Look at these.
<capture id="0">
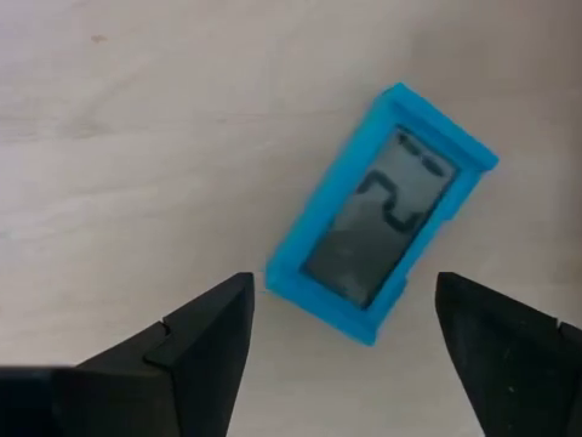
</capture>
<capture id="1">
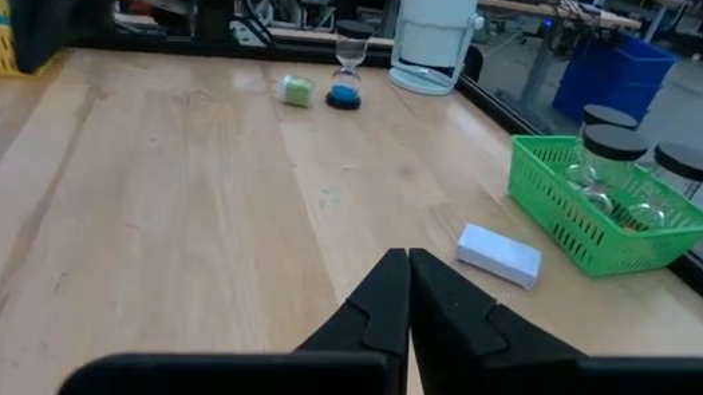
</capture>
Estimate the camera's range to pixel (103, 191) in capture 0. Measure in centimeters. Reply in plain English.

Pixel (103, 191) in capture 0 is at a depth of 11.4 cm.

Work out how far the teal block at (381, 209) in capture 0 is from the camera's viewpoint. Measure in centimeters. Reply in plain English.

By my estimate, the teal block at (381, 209) in capture 0 is 11.1 cm from the camera.

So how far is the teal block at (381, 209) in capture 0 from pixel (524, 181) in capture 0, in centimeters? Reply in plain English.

Straight-line distance, the teal block at (381, 209) in capture 0 to pixel (524, 181) in capture 0: 4.8 cm.

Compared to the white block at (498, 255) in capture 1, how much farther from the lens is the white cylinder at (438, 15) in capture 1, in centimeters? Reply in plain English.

How much farther the white cylinder at (438, 15) in capture 1 is than the white block at (498, 255) in capture 1 from the camera: 25.7 cm.

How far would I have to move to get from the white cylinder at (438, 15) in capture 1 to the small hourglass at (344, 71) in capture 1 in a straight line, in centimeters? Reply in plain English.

distance from the white cylinder at (438, 15) in capture 1 to the small hourglass at (344, 71) in capture 1 is roughly 16.1 cm

